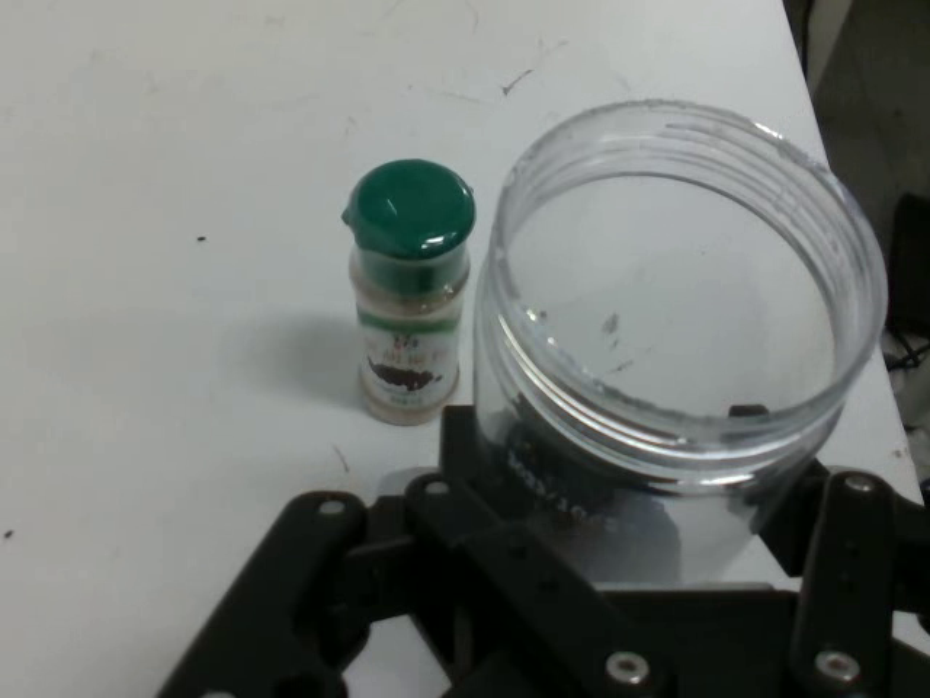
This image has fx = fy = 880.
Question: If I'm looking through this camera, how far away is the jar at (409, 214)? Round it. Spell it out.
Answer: Twenty-five centimetres

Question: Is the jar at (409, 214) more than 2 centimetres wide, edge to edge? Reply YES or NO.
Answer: YES

